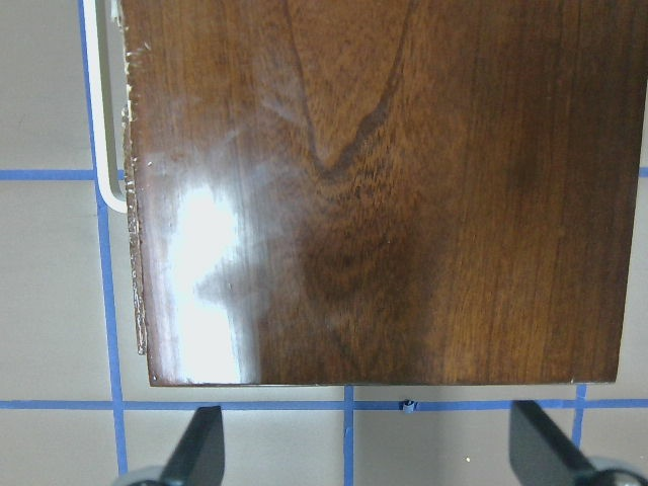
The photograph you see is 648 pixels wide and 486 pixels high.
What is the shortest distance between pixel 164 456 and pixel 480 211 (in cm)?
43.6

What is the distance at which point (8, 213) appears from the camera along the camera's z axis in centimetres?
45.6

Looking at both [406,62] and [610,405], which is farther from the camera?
[610,405]

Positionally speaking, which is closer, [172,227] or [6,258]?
[172,227]

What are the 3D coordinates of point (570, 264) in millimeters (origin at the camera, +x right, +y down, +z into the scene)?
(128, 10, 246)

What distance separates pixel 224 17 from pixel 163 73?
0.040 metres

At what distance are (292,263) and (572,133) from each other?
15.6cm

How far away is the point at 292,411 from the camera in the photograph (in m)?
0.492

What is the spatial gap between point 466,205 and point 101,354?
1.339 feet

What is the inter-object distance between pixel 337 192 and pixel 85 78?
32.8 centimetres

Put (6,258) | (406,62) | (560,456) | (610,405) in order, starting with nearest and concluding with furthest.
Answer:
(560,456)
(406,62)
(6,258)
(610,405)

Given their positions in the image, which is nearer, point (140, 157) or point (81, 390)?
point (140, 157)

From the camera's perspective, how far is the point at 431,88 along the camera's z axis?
230mm

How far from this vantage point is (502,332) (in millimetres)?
253

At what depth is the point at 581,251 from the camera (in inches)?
9.63

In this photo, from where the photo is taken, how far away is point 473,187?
0.239 m

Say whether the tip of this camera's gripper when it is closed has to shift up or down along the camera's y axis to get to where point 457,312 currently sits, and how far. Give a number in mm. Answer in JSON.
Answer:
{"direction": "up", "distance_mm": 21}

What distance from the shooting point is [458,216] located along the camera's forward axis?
241 millimetres

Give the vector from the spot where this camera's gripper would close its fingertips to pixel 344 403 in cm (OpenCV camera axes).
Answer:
(0.6, 10.8, 33.0)

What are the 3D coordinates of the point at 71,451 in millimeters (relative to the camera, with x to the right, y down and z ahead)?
(-272, 220, 499)

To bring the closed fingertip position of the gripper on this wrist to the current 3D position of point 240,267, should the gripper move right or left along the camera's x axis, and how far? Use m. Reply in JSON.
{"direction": "left", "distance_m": 0.058}

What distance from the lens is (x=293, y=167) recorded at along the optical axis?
0.237 metres

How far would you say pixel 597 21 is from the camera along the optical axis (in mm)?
225

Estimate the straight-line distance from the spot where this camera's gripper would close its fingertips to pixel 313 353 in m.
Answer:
0.097

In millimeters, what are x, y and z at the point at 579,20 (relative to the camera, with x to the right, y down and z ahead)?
(122, -108, 225)

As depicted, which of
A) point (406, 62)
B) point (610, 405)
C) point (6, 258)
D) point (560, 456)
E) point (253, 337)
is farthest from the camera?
point (610, 405)

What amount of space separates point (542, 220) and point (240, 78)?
0.168 m
